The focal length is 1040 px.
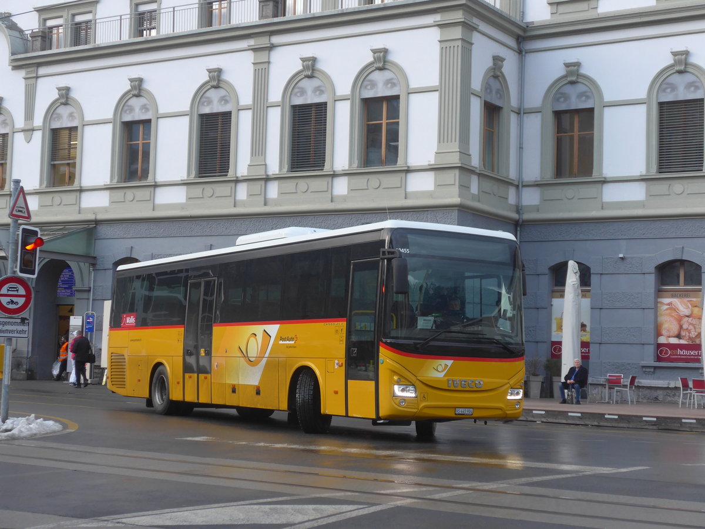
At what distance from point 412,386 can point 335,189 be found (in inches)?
562

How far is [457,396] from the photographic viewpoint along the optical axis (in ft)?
47.2

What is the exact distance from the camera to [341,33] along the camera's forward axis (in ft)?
92.4

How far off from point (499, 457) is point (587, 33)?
18137mm

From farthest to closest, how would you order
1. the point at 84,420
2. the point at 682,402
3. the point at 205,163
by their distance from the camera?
the point at 205,163, the point at 682,402, the point at 84,420

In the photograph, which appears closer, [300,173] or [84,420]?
[84,420]

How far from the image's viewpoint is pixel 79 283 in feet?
109

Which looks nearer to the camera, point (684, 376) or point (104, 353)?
point (684, 376)

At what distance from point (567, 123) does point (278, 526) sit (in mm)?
22671

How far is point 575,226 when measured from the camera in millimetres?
28000

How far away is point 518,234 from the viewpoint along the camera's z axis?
94.0 ft

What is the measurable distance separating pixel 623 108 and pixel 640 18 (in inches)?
92.9

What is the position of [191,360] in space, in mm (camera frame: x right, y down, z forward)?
(-3026, 1809, 19594)

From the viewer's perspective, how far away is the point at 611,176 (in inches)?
1087

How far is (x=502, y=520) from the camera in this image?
26.6 feet

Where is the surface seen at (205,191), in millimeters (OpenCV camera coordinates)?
(-4297, -2118, 30375)

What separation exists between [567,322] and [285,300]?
10.9 meters

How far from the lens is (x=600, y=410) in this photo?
22.8 meters

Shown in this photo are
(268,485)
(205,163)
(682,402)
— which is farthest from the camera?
(205,163)

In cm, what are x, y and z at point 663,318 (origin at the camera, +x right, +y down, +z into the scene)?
(804, 140, 2689)

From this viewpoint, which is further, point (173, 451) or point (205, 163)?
point (205, 163)

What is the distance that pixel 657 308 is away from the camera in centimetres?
2697

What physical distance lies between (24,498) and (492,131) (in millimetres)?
20772
